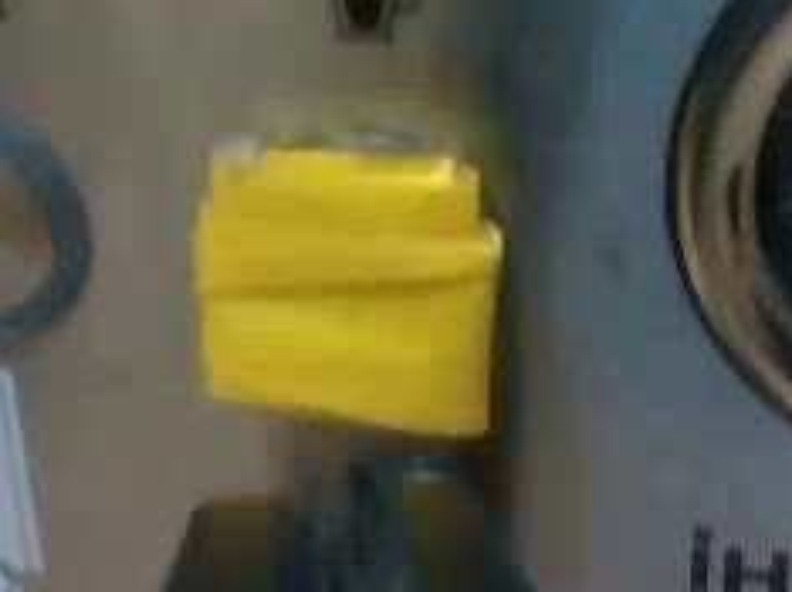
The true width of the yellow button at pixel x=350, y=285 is 21 mm.
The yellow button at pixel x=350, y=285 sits 138 mm from the camera.
